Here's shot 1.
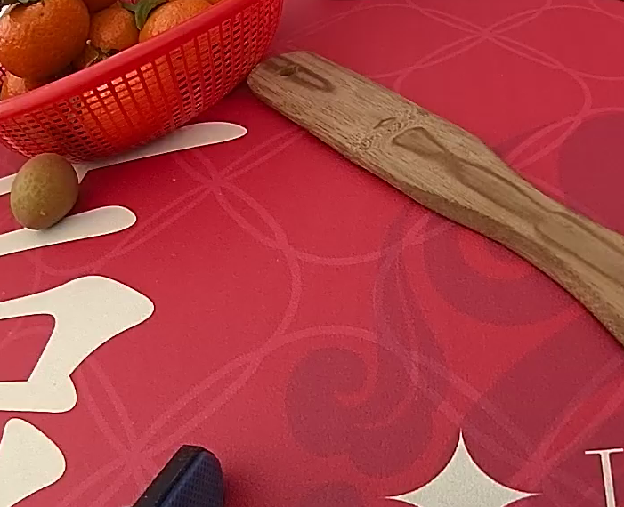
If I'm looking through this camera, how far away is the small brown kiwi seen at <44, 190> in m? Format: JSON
{"value_m": 0.180}
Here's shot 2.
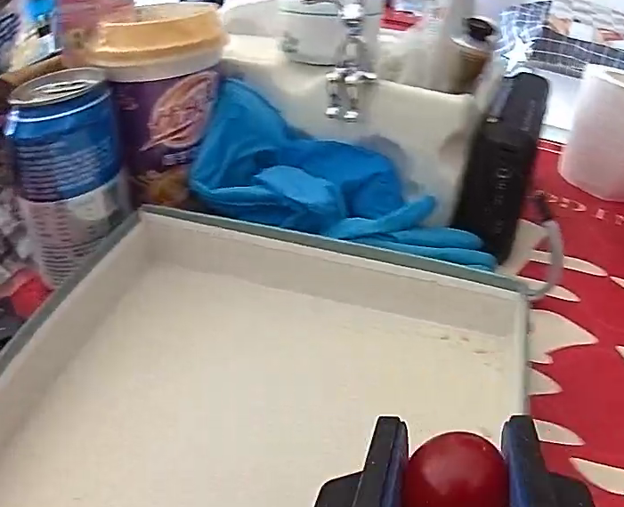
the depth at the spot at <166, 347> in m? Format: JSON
{"value_m": 0.257}
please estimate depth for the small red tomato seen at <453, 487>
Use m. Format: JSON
{"value_m": 0.093}
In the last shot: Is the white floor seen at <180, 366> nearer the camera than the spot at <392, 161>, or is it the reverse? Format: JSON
{"value": "white floor seen at <180, 366>"}
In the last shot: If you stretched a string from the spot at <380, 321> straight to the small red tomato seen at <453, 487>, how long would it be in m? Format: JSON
{"value_m": 0.179}
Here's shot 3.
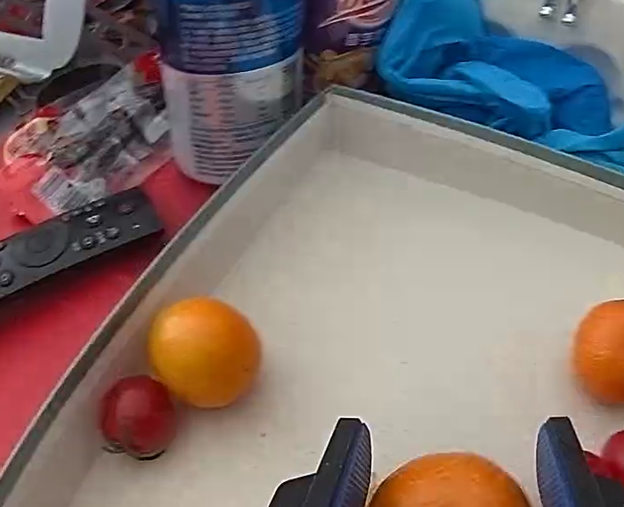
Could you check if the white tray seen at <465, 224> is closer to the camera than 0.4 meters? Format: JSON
{"value": true}
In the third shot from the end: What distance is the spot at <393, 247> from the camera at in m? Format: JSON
{"value_m": 0.152}
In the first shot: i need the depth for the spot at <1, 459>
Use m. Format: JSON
{"value_m": 0.134}
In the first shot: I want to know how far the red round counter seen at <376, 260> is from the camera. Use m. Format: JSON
{"value_m": 0.150}
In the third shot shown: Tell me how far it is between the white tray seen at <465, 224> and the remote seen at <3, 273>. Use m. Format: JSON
{"value_m": 0.200}
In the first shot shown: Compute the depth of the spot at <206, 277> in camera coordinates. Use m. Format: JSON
{"value_m": 0.160}
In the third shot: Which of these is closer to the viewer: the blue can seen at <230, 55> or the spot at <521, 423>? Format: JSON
{"value": "spot at <521, 423>"}
